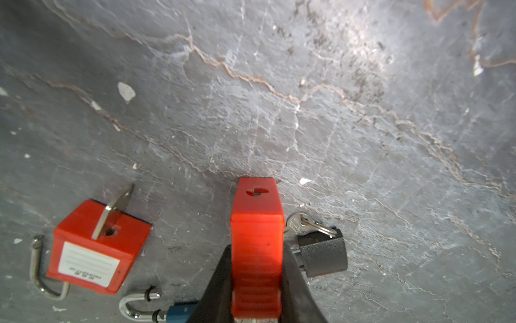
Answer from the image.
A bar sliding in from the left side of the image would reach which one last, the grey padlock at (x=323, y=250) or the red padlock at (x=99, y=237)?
The grey padlock
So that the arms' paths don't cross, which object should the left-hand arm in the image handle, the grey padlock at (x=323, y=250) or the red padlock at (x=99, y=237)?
The red padlock
